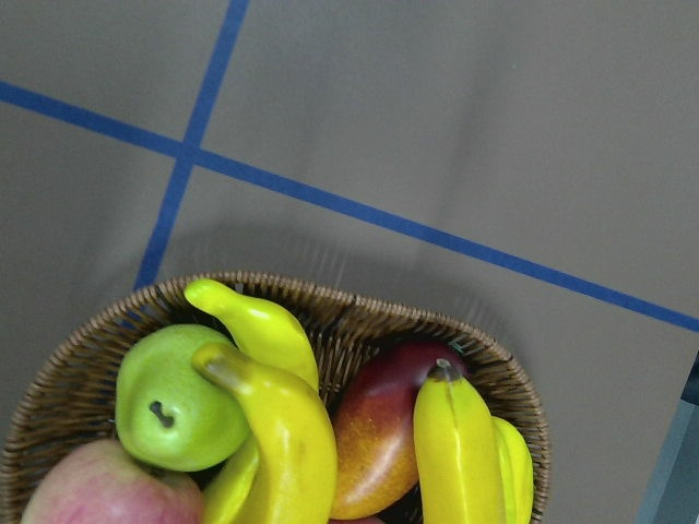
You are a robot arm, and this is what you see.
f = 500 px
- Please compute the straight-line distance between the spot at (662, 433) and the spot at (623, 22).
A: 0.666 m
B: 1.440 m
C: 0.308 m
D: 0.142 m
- C
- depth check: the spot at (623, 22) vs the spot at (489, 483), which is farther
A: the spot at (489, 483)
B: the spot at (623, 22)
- B
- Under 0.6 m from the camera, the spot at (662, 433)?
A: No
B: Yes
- B
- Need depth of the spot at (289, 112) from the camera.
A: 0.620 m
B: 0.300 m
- B
